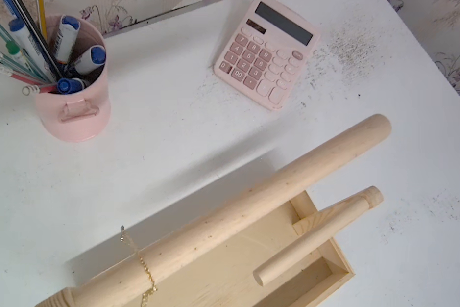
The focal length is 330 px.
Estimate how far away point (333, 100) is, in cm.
53.3
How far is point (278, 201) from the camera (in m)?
0.192
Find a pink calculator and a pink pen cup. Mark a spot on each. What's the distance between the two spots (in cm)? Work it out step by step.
Pink calculator: at (269, 49), depth ≈ 51.1 cm
Pink pen cup: at (76, 114), depth ≈ 36.5 cm
Difference in the image plane ≈ 27.4 cm
Depth difference = 51.1 − 36.5 = 14.6 cm
Distance = √(difference in the image plane² + depth difference²) = √(27.4² + 14.6²) = 31.0 cm
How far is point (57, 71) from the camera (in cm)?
36.4
